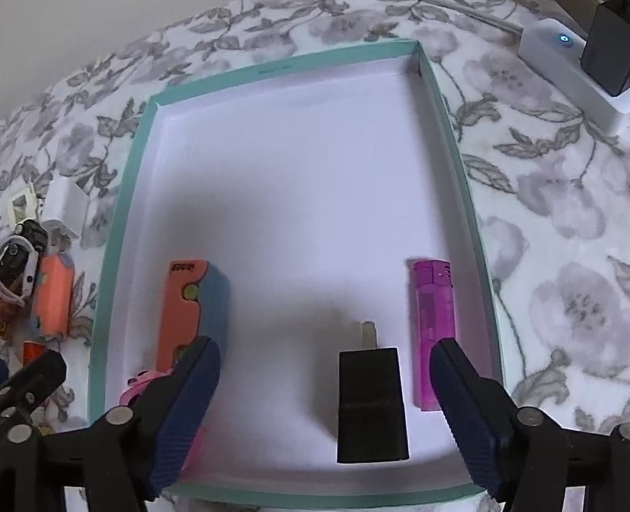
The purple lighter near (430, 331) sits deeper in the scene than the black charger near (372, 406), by 1.5 inches.
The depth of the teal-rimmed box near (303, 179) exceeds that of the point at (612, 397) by 3.7 inches.
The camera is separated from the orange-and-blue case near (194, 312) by 8.0 inches.
